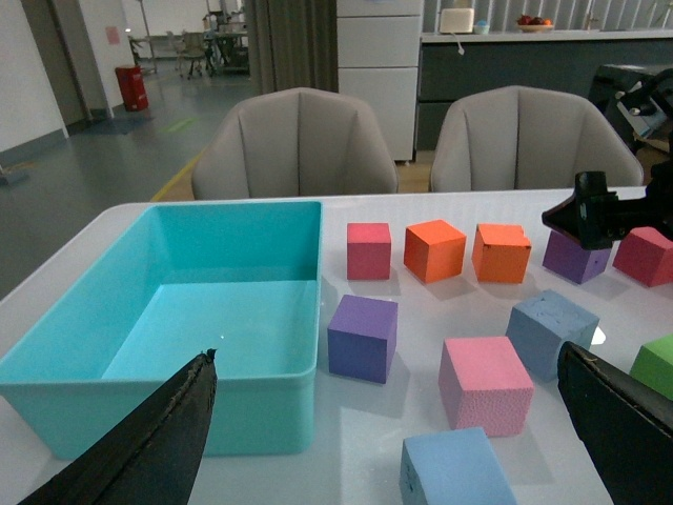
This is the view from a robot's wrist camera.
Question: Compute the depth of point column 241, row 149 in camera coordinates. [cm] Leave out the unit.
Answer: 101.8

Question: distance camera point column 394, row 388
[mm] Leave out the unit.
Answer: 415

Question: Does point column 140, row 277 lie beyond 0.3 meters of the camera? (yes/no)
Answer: yes

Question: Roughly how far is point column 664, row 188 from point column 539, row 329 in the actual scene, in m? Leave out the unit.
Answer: 0.162

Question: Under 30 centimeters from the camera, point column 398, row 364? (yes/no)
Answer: no

